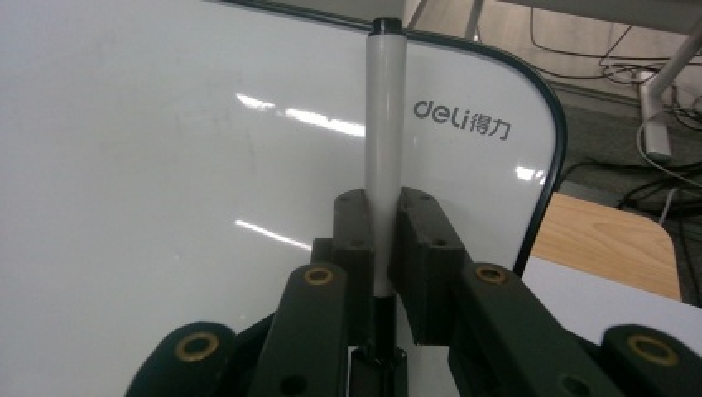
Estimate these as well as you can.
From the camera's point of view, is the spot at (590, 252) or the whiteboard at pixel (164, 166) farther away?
spot at (590, 252)
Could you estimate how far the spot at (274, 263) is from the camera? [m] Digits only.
0.128
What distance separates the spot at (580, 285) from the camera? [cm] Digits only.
29.6
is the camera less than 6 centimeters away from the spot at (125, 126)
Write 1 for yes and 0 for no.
0
